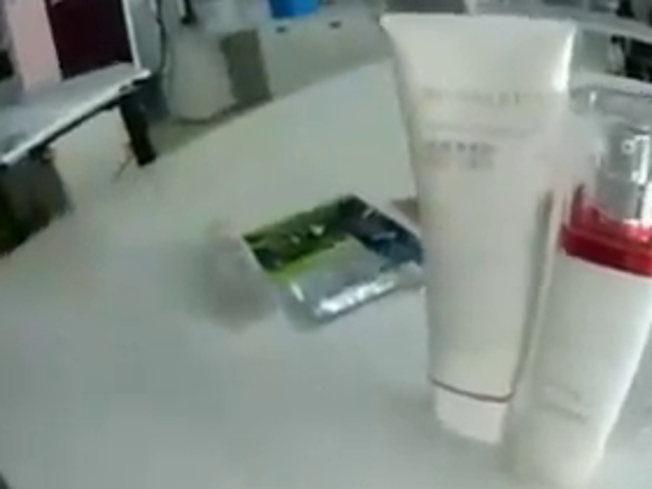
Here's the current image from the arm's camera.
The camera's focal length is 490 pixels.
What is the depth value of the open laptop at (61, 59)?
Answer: Depth: 27.5 in.
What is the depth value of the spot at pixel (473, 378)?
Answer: Depth: 7.9 in.
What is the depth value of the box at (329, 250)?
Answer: Depth: 15.3 in.
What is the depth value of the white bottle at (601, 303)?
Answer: Depth: 5.6 in.
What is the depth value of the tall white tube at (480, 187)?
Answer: Depth: 6.4 in.
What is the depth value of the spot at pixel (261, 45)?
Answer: Depth: 118.4 in.
